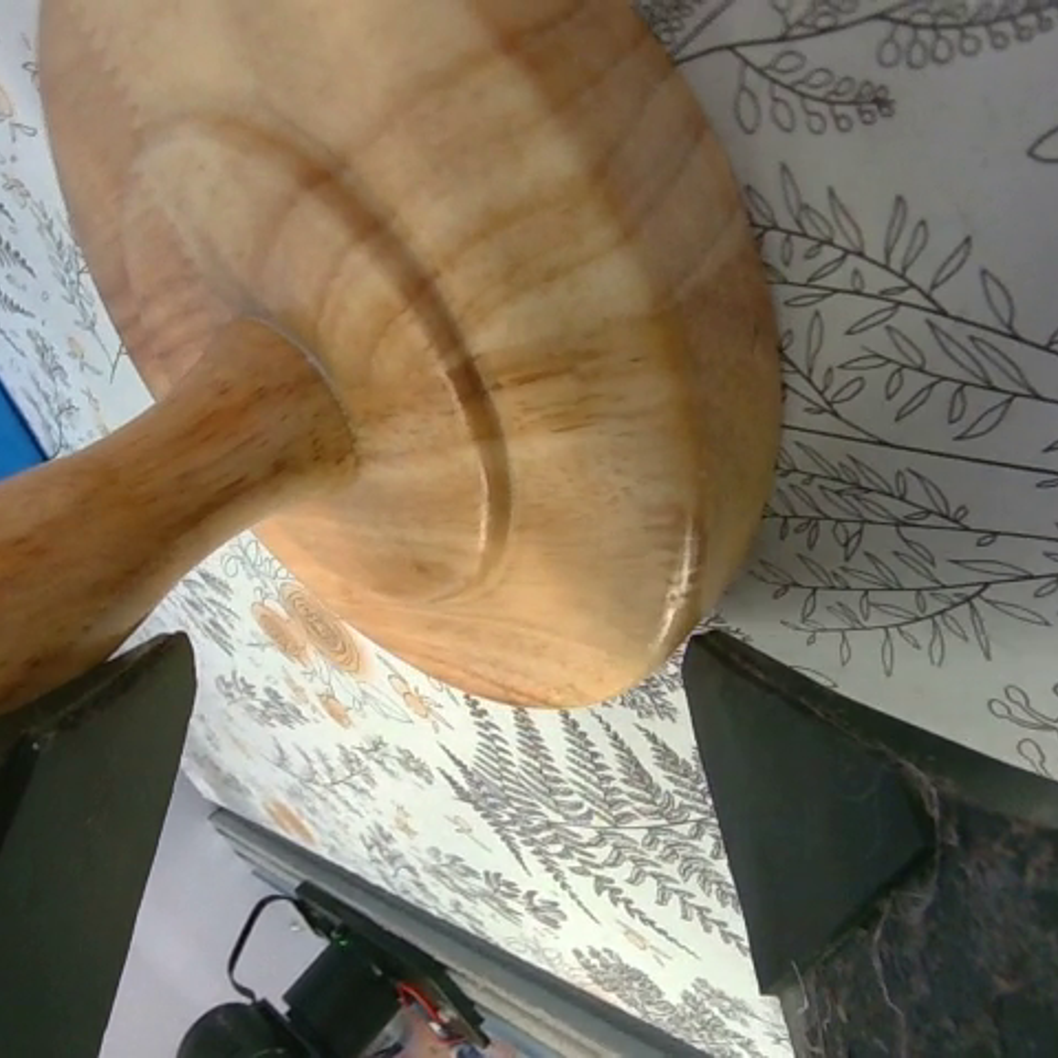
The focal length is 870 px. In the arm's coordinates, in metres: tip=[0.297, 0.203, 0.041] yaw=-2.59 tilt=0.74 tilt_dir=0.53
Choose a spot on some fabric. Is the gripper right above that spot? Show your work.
Fabric: at (933, 153)
Where the gripper would land: (482, 608)
Error right in the image ≈ 0.036 m
Error up in the image ≈ 0.085 m
Image right, in the arm's axes = (cos(yaw), sin(yaw)) = (cos(-2.59), sin(-2.59)) = (-0.852, -0.524)
Image up, in the arm's axes = (-sin(yaw), cos(yaw)) = (0.524, -0.852)
Move = error right · image right + error up · image up = 0.036 · (-0.852, -0.524) + 0.085 · (0.524, -0.852) = (0.014, -0.091) m
Target = tip + move = (0.297, 0.203) + (0.014, -0.091) = (0.311, 0.112) m
Distance to move = √(0.014² + (-0.091)²) = 0.092 m
Lined up (within 0.02 m)? 0.092 ≥ 0.02, so no
